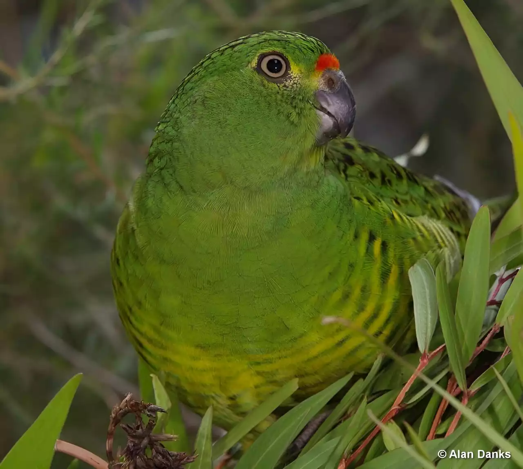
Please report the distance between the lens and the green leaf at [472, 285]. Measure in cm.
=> It's roughly 22.8 cm from the lens.
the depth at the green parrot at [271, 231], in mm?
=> I'd say 253 mm.
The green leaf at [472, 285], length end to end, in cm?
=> About 3.8 cm.
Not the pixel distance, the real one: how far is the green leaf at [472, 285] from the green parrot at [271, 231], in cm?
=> Close to 5.6 cm.
